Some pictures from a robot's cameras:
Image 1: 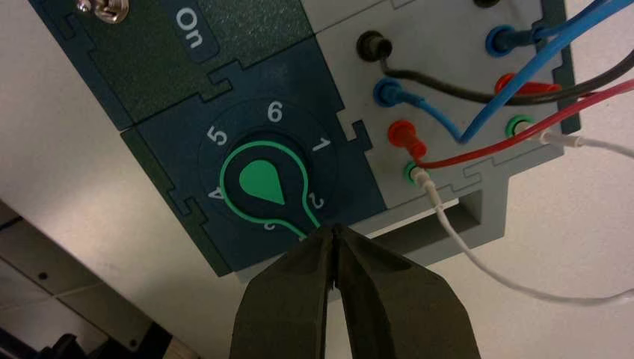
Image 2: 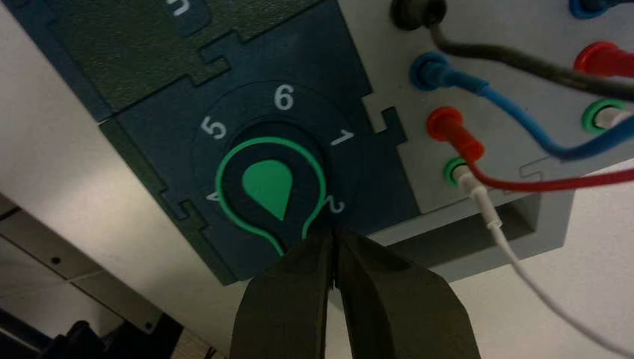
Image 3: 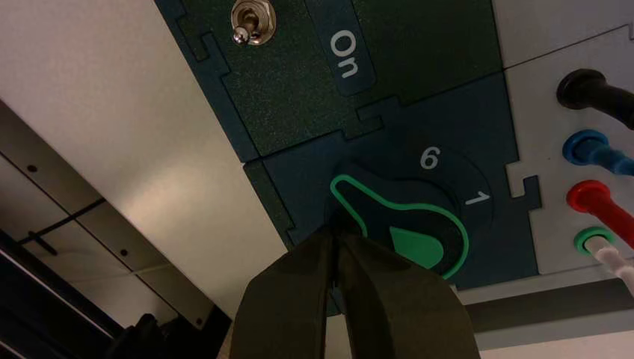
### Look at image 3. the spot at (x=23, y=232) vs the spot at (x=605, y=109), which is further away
The spot at (x=23, y=232).

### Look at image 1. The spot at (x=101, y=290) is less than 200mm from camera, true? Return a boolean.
False

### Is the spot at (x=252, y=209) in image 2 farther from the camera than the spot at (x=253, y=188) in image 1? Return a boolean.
False

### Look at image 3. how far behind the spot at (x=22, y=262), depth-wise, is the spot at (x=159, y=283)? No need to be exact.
Around 141mm.

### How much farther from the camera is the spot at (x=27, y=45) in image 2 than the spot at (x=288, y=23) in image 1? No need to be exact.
57mm.

